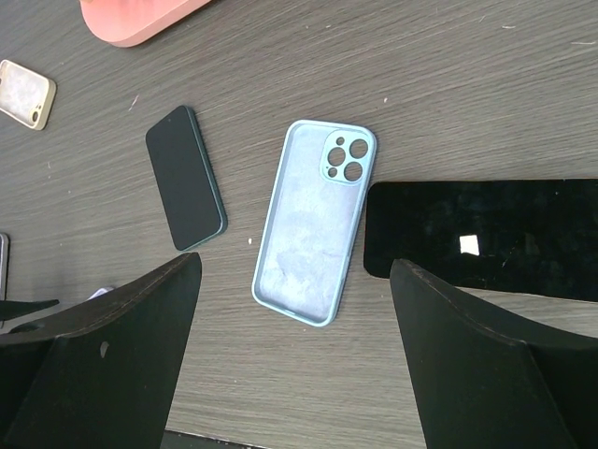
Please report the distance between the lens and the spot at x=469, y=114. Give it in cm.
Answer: approx. 26.4 centimeters
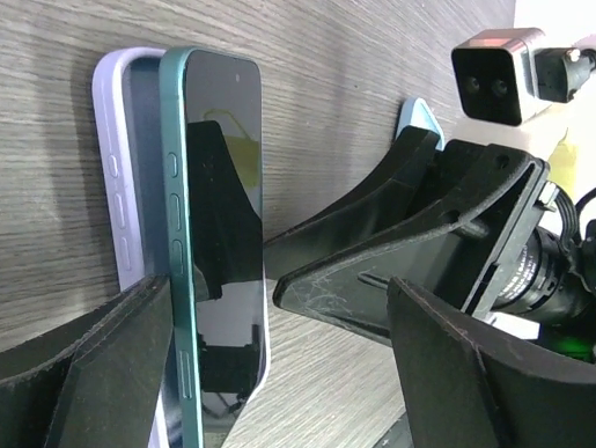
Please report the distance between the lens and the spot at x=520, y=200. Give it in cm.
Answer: approx. 19.1 centimeters
